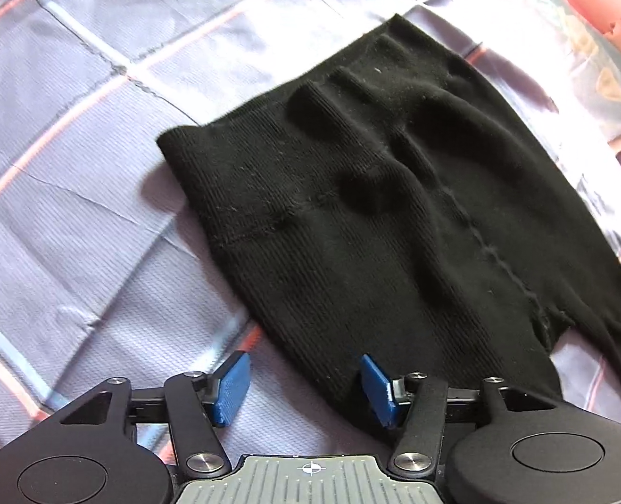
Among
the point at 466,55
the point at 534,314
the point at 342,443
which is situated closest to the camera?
the point at 342,443

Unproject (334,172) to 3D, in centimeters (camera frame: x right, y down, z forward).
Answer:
(1.3, -4.5, 19.3)

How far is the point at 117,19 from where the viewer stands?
18.1 centimetres

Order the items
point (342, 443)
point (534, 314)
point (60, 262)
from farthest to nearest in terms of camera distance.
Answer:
point (534, 314)
point (342, 443)
point (60, 262)

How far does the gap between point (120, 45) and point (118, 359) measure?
0.195 meters

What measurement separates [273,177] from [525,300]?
0.206 m

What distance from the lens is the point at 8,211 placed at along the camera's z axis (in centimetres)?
13.2

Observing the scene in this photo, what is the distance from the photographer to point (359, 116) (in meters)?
0.213

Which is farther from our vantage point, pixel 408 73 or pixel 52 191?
pixel 408 73

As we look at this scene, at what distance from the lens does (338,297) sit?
0.173 metres

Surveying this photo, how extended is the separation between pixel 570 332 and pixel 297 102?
0.297 meters

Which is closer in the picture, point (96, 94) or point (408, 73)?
point (96, 94)

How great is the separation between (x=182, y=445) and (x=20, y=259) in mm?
136

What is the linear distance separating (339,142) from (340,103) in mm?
36

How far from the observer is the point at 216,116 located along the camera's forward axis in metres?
0.191

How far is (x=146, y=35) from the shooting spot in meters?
0.188

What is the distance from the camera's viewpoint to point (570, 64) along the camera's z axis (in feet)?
1.891

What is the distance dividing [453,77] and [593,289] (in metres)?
0.249

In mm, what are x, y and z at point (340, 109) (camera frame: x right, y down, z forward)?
(18, -86, 199)

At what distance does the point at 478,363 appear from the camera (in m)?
0.194

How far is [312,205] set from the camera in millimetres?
185

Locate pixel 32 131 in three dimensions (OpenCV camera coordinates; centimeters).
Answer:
(-15.7, -7.3, 14.6)
